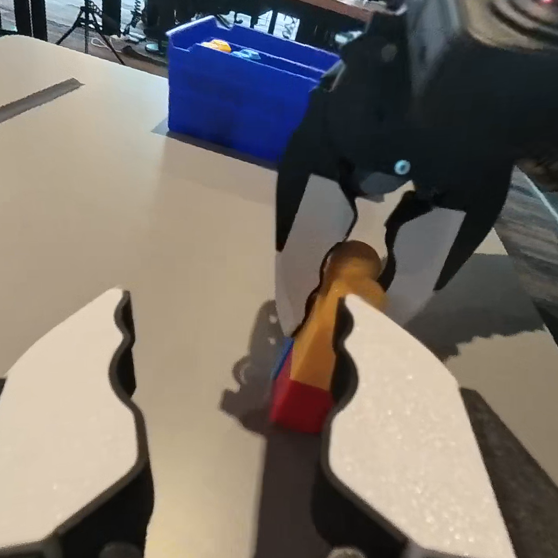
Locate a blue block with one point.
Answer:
[282, 360]

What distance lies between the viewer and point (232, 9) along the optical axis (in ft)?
6.07

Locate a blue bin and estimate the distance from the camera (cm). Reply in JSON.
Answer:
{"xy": [237, 95], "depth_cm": 52.3}

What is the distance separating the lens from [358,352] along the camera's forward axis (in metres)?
0.10

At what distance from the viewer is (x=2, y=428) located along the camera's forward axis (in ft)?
0.23

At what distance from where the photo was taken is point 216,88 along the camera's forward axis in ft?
1.71

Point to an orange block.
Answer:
[323, 338]

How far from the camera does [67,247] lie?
31.9 centimetres

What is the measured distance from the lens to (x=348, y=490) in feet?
0.22

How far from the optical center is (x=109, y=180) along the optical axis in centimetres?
41.8

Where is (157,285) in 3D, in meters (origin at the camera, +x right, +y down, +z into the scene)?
(-0.091, 0.008, 0.313)

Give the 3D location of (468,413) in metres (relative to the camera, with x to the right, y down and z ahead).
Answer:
(0.036, 0.027, 0.085)

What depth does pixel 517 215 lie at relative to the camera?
303.5 centimetres

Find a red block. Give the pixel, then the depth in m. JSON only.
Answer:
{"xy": [298, 403], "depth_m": 0.229}
